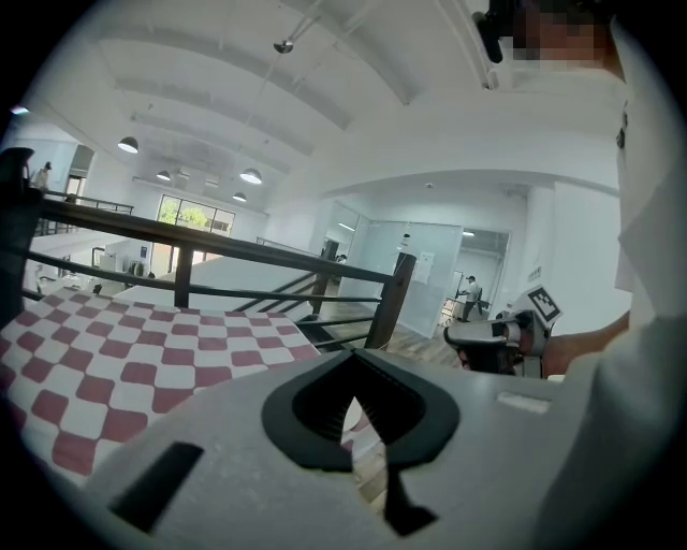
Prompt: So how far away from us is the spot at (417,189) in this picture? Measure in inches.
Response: Roughly 142.8 in from the viewpoint.

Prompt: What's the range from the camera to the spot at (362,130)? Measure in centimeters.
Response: 240.6 cm from the camera.

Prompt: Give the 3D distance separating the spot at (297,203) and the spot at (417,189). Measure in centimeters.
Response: Around 307.0 cm, point to point.

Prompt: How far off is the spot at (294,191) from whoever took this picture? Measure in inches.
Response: I'd estimate 156.6 in.

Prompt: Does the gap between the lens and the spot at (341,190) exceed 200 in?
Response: no

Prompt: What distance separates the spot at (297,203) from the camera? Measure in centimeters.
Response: About 399.8 cm.

